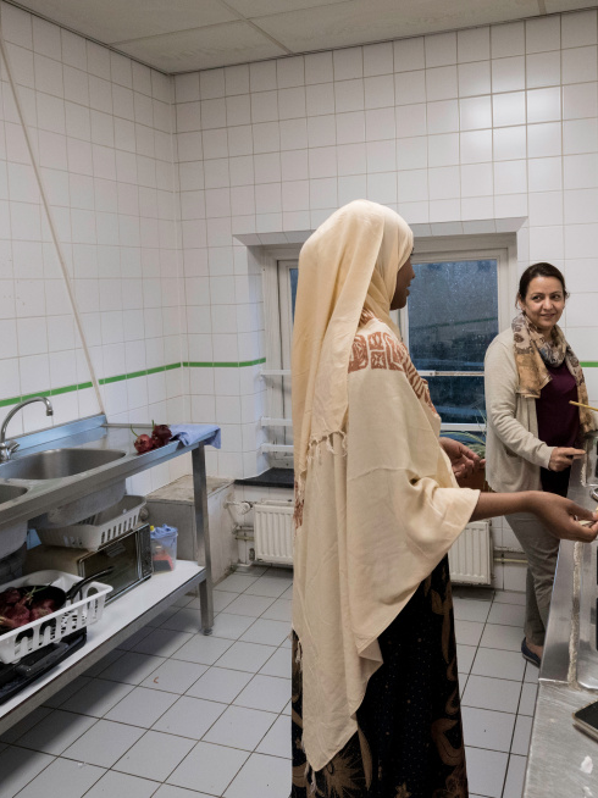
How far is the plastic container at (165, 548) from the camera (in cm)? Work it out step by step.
Edge pixels: (164, 524), (164, 571)
True span ≈ 20.4 cm
Span in the image = 571 - 524 = 47 px
Focal length ≈ 740 px
Depth = focal length × true span / span in the image = 740 × 20.4 / 47 = 321.2 cm
